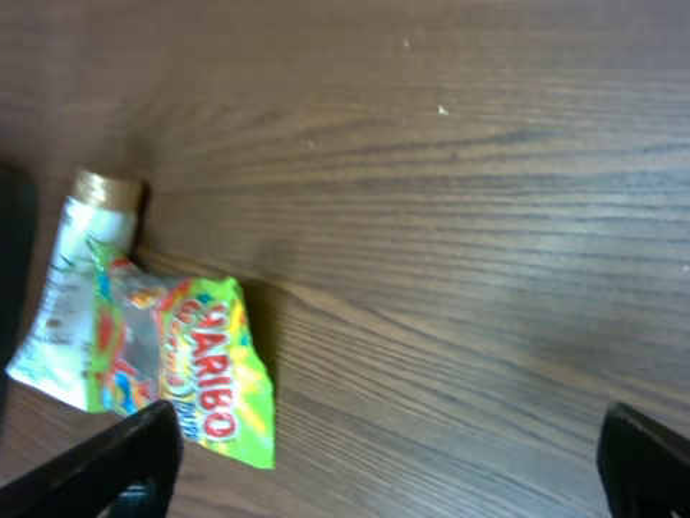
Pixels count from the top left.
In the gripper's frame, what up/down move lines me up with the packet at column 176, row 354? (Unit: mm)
Down 117 mm
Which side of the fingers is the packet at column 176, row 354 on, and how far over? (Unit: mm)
Left 142 mm
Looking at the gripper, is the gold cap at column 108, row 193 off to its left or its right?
Left
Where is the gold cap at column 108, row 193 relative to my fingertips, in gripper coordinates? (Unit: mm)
Left 220 mm / down 34 mm / forward 277 mm
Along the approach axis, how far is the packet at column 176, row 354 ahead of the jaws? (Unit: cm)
18.2 cm
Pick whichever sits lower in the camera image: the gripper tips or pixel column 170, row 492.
Pixel column 170, row 492
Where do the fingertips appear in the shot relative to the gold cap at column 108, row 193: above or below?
Below
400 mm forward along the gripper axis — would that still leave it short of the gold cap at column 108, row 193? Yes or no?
No
